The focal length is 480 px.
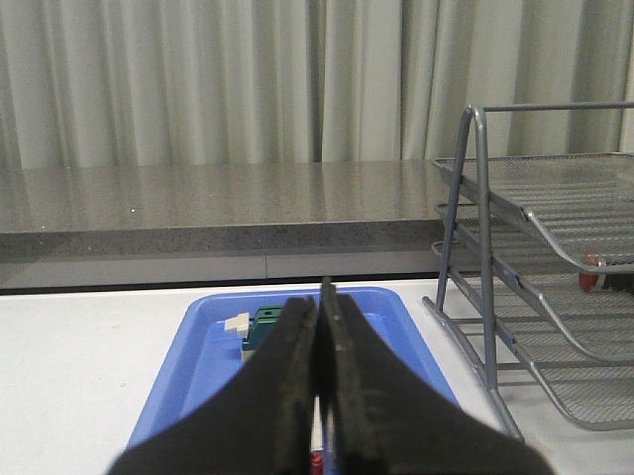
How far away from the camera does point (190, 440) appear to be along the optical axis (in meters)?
0.06

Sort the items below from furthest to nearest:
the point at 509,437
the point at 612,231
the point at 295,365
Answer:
the point at 612,231 → the point at 295,365 → the point at 509,437

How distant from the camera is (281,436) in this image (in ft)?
0.21

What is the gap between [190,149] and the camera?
4.005 ft

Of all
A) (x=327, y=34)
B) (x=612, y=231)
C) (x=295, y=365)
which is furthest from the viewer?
(x=327, y=34)

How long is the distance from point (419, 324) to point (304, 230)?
0.22 metres

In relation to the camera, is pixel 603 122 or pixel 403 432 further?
pixel 603 122

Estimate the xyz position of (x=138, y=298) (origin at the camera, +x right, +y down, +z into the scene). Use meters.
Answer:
(-0.255, 0.118, 0.694)

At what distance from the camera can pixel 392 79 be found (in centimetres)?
116.8

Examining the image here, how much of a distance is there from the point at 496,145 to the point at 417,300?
69.4 cm

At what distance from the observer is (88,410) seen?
0.46 metres

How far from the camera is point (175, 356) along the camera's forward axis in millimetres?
488

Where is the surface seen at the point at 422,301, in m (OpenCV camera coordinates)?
(0.143, 0.117, 0.663)

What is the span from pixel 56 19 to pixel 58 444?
1.04m

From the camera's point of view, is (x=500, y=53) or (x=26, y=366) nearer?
(x=26, y=366)

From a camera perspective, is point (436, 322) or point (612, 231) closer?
point (612, 231)

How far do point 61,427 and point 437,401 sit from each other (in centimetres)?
46.6

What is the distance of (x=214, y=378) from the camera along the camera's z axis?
1.625ft

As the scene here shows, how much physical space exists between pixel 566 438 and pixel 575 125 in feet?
3.29

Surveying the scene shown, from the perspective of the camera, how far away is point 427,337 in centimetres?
57.8

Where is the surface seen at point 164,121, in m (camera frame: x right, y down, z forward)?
(-0.385, -0.238, 1.228)

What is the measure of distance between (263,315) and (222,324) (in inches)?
3.93

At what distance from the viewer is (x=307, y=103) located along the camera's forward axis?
1.19 m
